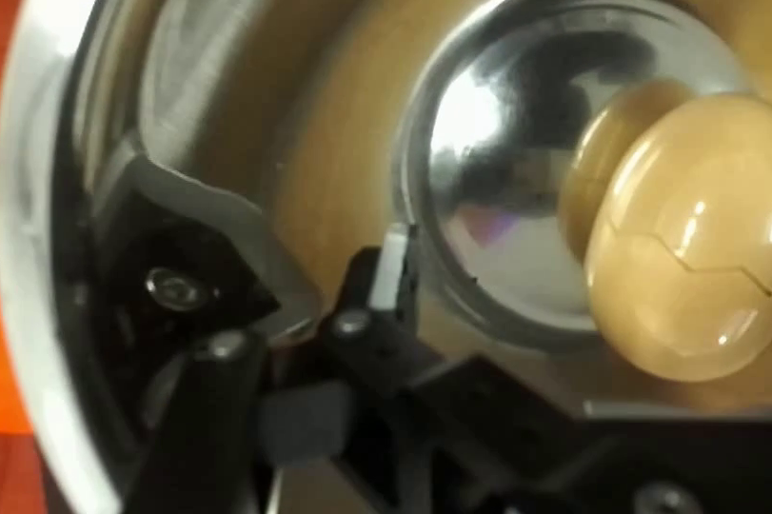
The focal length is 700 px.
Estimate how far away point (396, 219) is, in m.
0.173
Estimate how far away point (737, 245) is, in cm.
14.1
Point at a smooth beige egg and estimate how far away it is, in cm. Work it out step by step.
Position in the image: (709, 212)
Edge pixels: (645, 369), (764, 102)
Apparent span = √((764 − 645)² + (369 − 102)²) = 292 px
Physical span ≈ 6.1 cm
Depth = focal length × physical span ÷ apparent span = 700 × 6.1 ÷ 292 = 14.6 cm
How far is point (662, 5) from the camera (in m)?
0.166
